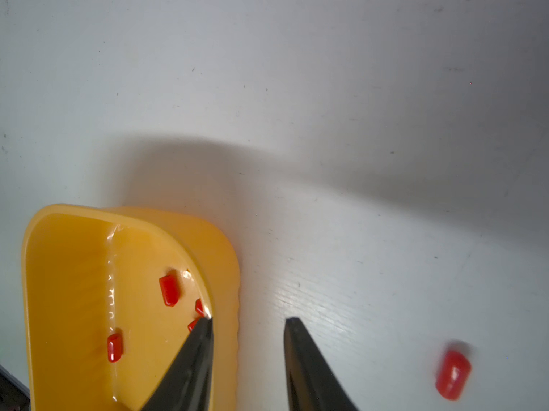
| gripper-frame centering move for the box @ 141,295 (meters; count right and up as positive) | -0.09, -0.09 |
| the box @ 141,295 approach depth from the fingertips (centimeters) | 10 |
